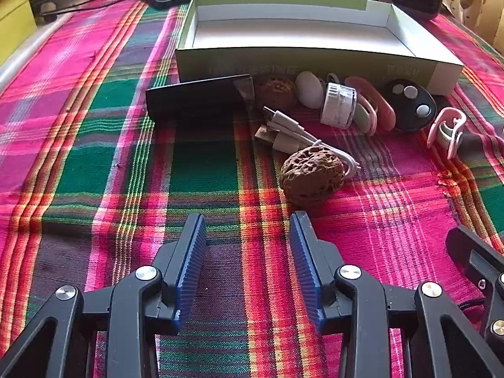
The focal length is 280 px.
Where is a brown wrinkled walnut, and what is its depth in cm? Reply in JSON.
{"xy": [313, 172], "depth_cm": 11.9}
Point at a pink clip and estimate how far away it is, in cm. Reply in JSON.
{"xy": [448, 127], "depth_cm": 15.6}
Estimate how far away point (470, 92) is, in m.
0.217
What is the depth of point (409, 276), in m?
0.106
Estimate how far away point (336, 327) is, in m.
0.063
